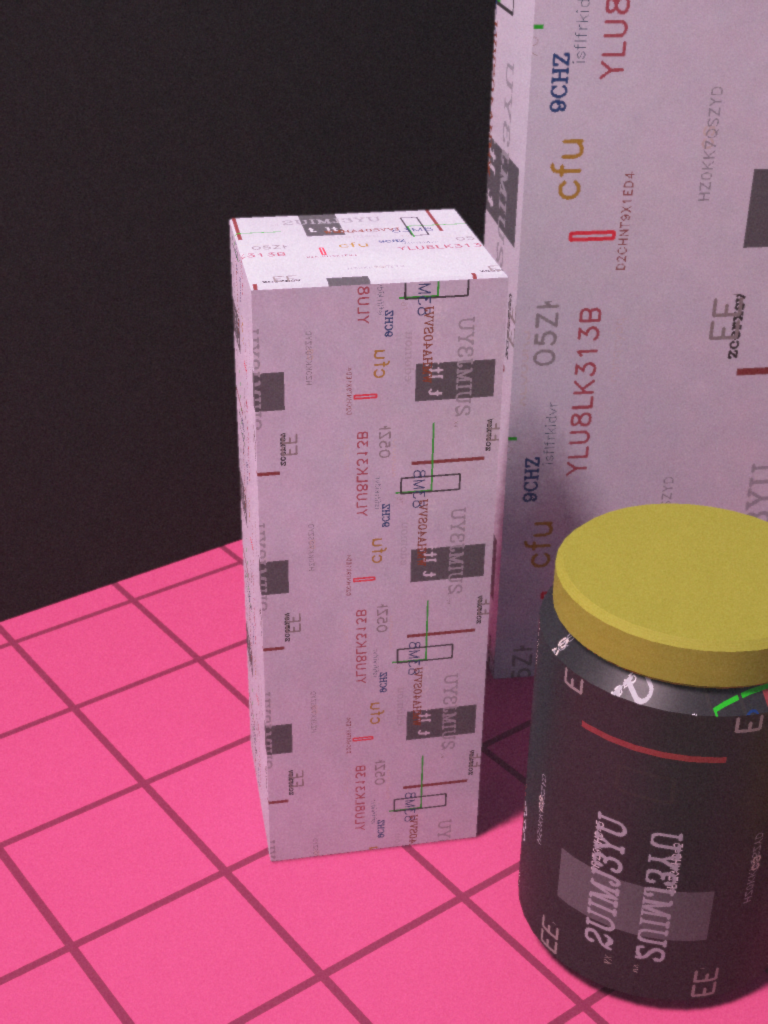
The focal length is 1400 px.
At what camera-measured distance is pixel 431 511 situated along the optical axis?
16.48 inches

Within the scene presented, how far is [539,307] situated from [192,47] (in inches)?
7.07

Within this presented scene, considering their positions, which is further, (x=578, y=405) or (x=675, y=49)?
(x=578, y=405)

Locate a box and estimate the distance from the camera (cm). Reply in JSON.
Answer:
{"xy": [366, 520], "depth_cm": 41.6}

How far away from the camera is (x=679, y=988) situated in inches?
16.26

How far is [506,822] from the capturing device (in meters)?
0.49

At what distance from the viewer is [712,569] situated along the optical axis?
15.43 inches

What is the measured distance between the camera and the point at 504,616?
0.55m

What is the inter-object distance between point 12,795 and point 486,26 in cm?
39.1

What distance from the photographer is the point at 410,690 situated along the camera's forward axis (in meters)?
0.45

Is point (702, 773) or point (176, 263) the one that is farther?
point (176, 263)

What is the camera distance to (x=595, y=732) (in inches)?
15.07

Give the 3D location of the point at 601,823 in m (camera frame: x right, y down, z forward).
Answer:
(0.061, 0.088, 0.394)

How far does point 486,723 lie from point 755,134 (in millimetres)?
237

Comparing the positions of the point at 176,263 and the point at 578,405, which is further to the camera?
the point at 176,263

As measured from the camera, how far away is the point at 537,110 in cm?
45.8

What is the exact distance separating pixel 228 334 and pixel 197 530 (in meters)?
0.09

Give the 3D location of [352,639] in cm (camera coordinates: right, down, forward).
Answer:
(-1.0, 4.0, 43.5)
